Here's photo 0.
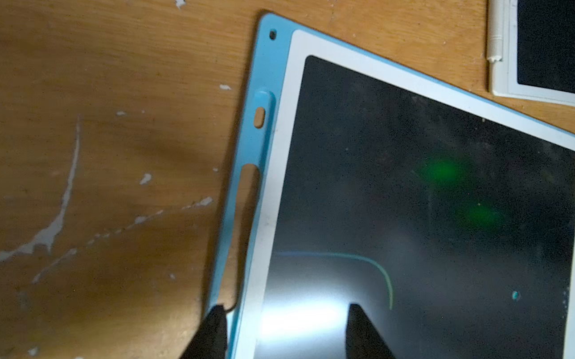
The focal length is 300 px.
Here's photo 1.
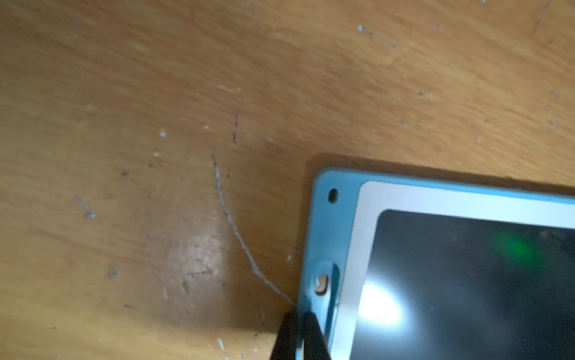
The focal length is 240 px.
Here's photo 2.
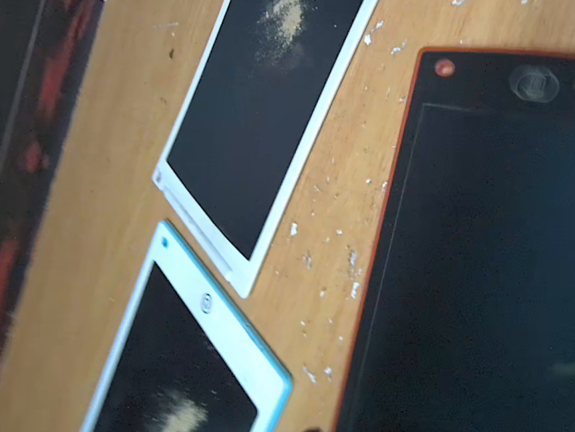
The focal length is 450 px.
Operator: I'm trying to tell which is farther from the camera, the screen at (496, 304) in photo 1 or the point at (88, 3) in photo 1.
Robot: The screen at (496, 304) in photo 1.
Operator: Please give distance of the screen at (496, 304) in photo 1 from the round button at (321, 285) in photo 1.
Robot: 7.5 cm.
